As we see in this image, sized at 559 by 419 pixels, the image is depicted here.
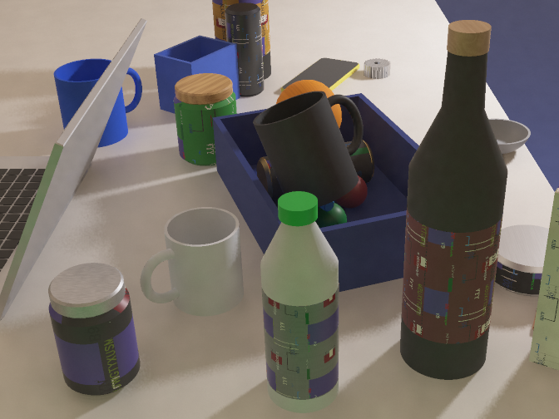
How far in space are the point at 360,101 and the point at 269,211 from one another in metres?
0.293

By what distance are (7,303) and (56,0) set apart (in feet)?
3.712

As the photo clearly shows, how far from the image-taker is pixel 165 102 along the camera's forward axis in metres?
1.230

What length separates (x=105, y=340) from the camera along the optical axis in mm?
679

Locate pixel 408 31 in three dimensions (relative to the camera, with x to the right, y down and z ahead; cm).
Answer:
(23.4, -32.5, 150.8)

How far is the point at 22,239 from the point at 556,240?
46.4 centimetres

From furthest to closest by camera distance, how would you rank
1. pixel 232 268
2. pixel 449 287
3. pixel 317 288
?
pixel 232 268 → pixel 449 287 → pixel 317 288

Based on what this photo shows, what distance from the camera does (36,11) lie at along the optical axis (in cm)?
171.3

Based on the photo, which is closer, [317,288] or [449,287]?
[317,288]

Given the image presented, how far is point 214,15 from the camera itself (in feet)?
4.233

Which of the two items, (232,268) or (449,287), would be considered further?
(232,268)

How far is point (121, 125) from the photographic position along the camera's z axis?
1.148m

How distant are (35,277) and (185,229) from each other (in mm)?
179

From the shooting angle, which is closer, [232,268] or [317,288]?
[317,288]

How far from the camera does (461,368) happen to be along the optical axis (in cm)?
71.1

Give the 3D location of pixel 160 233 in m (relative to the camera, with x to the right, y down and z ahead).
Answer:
(-0.135, 0.027, 0.939)

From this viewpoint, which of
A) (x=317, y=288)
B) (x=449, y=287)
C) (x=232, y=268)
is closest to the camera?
(x=317, y=288)

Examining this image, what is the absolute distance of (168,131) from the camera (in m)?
1.174

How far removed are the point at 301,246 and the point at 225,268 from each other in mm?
182

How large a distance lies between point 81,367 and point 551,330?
39.8 cm

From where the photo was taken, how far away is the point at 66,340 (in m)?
0.679

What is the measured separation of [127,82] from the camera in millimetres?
1344

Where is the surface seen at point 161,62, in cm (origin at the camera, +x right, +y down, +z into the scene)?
(-17.1, -21.4, 119.7)
